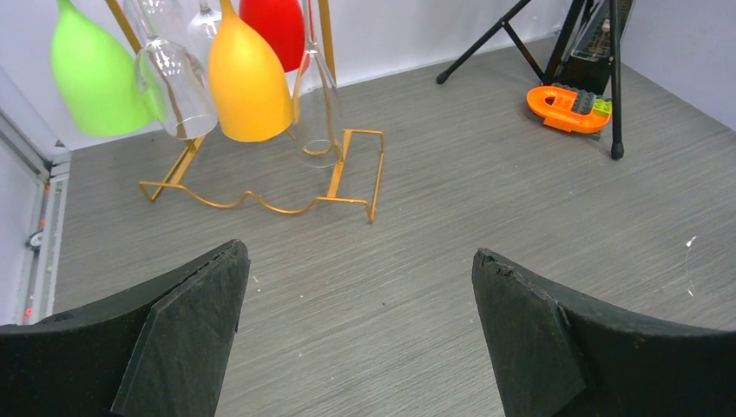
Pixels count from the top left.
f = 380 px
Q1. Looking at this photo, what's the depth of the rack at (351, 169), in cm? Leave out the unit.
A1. 61.5

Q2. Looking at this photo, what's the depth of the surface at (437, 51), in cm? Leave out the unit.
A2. 83.4

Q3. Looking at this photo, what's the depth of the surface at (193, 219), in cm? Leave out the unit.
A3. 55.3

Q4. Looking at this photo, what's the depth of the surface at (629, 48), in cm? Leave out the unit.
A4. 82.4

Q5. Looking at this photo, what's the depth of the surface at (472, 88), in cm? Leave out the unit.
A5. 76.2

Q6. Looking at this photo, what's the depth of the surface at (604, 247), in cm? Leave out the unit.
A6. 51.6

